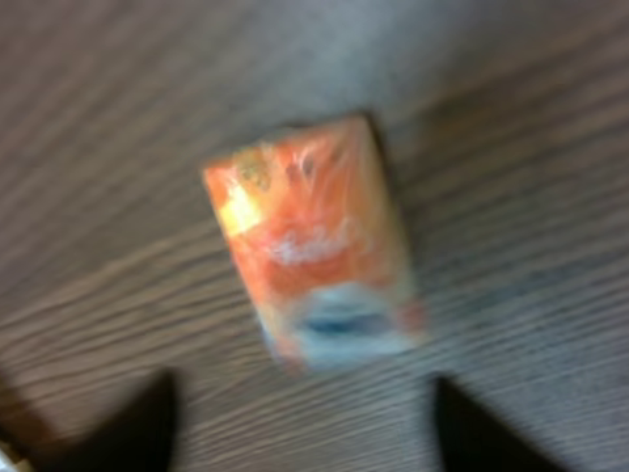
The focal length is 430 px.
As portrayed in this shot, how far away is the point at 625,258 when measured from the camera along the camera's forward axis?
138 mm

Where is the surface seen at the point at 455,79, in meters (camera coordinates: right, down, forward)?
(0.043, -0.048, 0.129)

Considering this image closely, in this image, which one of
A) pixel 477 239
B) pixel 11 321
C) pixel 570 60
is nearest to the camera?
pixel 570 60

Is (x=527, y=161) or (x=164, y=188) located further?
(x=164, y=188)

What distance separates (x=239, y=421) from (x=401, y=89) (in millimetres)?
163

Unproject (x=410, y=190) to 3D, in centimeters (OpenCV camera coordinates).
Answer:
(3.3, -1.5, 14.5)

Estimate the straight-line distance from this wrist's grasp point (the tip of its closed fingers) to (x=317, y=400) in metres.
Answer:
0.099

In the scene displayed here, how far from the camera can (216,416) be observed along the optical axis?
20.3cm

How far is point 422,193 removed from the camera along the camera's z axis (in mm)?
144

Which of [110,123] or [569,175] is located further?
[110,123]

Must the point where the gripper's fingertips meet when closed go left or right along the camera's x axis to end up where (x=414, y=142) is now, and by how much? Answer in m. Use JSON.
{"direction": "right", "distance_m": 0.034}

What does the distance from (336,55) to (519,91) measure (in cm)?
5.7

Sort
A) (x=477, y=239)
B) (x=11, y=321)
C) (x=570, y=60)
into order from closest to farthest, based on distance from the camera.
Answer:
(x=570, y=60)
(x=477, y=239)
(x=11, y=321)

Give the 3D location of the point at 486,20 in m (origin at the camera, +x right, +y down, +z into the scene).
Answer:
(0.050, -0.062, 0.122)

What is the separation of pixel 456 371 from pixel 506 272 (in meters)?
0.046

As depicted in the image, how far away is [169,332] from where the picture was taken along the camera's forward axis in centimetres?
19.0

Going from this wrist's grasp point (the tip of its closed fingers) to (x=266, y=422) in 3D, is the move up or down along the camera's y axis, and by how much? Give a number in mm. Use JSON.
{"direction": "down", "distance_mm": 53}

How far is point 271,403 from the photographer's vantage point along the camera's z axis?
193 mm

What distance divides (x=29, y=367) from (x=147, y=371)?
0.234ft

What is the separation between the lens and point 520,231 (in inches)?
5.59

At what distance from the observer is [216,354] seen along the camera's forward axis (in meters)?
0.189

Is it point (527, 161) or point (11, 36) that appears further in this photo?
point (11, 36)

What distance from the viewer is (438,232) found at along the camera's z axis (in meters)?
0.148

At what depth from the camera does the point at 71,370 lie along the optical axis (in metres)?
0.213

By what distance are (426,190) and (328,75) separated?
0.050m

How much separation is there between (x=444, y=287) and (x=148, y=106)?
0.413 feet

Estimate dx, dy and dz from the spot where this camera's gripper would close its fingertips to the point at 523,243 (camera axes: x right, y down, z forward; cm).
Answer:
(7.1, -3.2, 4.8)
